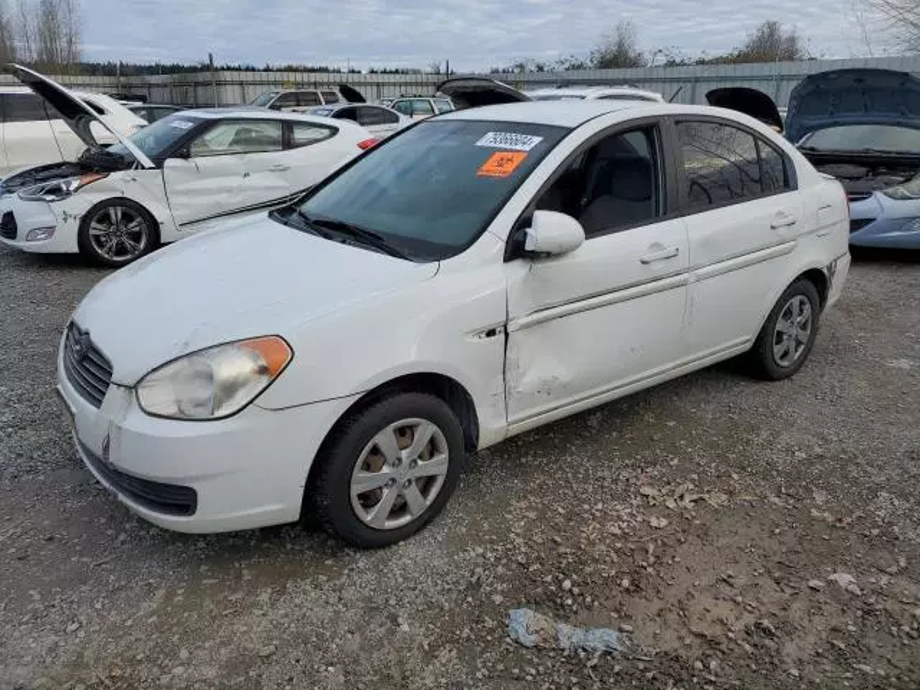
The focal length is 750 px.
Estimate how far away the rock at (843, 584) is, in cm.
280.7
